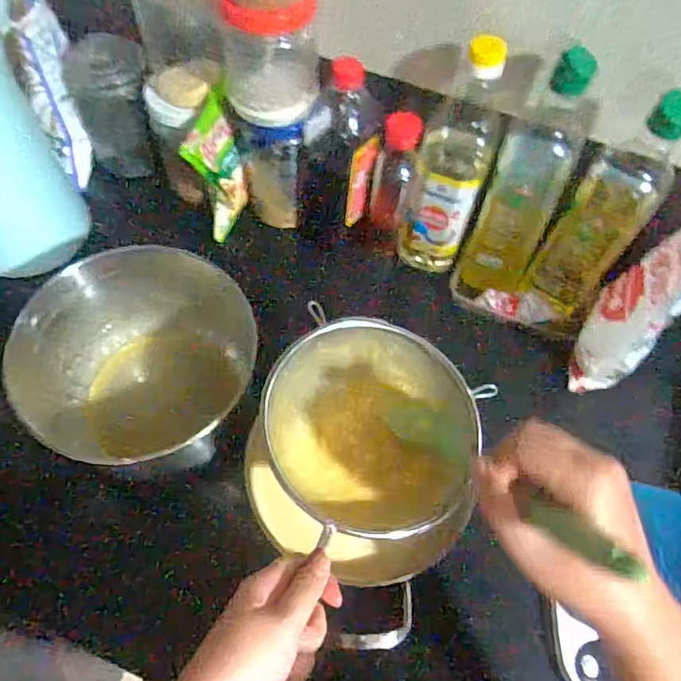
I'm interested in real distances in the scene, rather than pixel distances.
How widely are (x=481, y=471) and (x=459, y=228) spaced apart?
0.389 meters

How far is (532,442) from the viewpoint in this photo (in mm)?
333

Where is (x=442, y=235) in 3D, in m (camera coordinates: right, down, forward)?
(0.120, -0.124, 0.664)

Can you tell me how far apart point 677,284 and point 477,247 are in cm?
21.6

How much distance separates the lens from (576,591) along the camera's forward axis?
0.296 m

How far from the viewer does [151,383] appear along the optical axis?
67.3cm

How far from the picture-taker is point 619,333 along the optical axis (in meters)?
0.590

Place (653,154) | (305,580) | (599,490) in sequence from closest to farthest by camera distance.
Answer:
(599,490) < (305,580) < (653,154)

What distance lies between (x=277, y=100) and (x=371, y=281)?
25.8cm

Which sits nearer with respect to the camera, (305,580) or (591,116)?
(305,580)

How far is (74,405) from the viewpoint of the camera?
1.985 feet

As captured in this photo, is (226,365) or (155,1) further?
(226,365)

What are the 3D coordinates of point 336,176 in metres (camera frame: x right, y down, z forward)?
(-0.006, -0.209, 0.714)

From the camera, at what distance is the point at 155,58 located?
60.5cm

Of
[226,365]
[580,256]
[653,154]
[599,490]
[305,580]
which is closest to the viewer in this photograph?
[599,490]

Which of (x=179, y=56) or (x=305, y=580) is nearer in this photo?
(x=305, y=580)

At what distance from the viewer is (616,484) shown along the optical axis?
308 millimetres

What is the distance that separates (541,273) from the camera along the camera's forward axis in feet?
2.132

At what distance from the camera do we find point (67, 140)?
0.732 m

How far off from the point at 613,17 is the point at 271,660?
23.34 inches

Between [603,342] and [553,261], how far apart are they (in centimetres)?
10.7

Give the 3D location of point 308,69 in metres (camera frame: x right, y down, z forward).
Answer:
(-0.033, -0.279, 0.578)

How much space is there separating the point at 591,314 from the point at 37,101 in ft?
2.292
